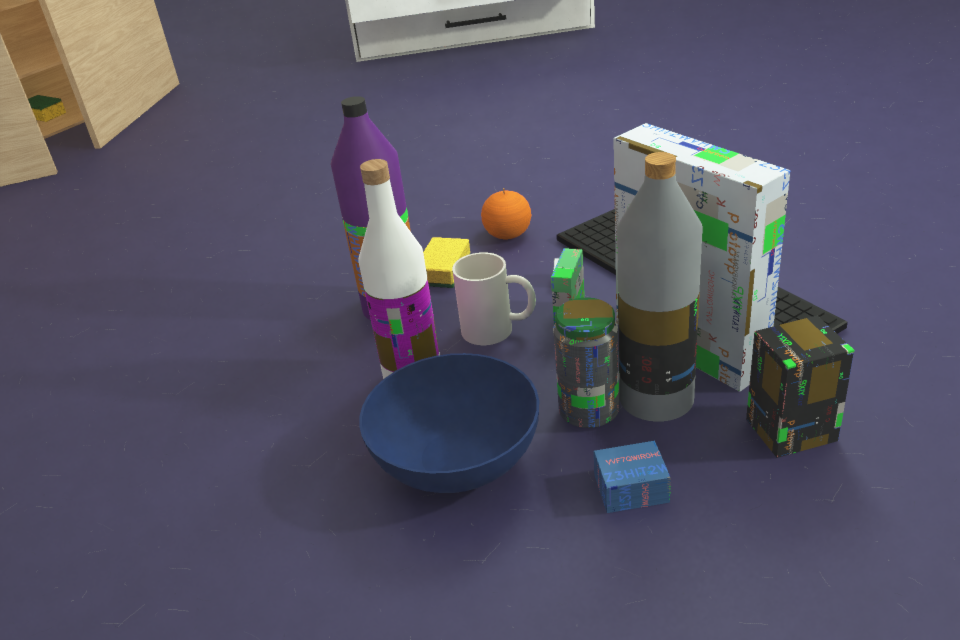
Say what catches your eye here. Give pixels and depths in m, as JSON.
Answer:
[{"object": "bottle", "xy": [658, 296], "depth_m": 0.918}, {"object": "mug", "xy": [487, 298], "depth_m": 1.131}]

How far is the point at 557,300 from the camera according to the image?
1.15 meters

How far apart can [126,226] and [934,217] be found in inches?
52.98

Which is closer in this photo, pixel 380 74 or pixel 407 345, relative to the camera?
pixel 407 345

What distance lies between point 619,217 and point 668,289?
7.67 inches

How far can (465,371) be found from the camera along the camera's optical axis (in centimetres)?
104.6

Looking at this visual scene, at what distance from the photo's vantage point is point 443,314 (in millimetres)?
1244

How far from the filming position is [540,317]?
121.3cm

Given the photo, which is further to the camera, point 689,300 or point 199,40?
point 199,40

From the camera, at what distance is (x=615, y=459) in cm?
92.1

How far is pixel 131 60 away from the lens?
2003mm

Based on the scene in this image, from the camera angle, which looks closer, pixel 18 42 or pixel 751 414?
pixel 751 414

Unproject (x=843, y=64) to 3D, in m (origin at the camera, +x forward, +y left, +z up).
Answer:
(1.861, -0.771, 0.542)

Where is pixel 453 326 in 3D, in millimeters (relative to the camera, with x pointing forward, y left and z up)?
(1217, 37, -9)

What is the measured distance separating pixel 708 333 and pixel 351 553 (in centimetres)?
48.3

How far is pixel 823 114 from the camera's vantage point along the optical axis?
1665 mm

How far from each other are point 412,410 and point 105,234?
0.83m

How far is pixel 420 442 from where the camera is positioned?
1.02m
